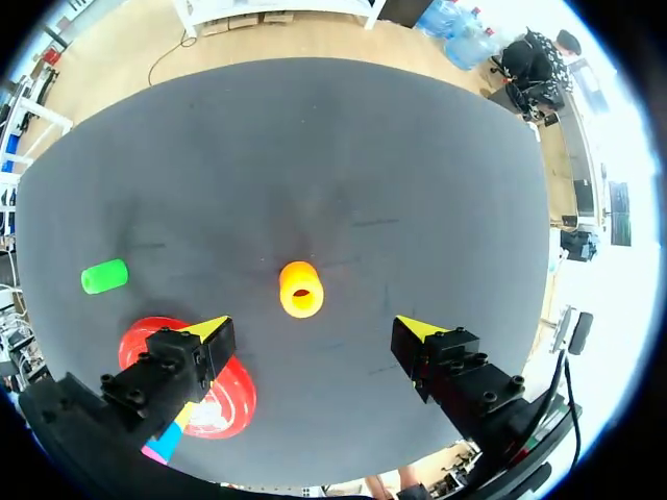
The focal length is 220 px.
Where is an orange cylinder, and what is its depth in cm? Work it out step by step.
Position in the image: (304, 281)
Endpoints: (280, 290), (323, 290)
Size in the image = 323 − 280 = 43 px
Physical size ≈ 2.8 cm
Distance from the camera = focal length × physical size ÷ size in the image = 220 × 2.8 ÷ 43 = 14.3 cm
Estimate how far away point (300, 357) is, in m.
0.197
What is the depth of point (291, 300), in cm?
13.7
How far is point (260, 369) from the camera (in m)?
0.191
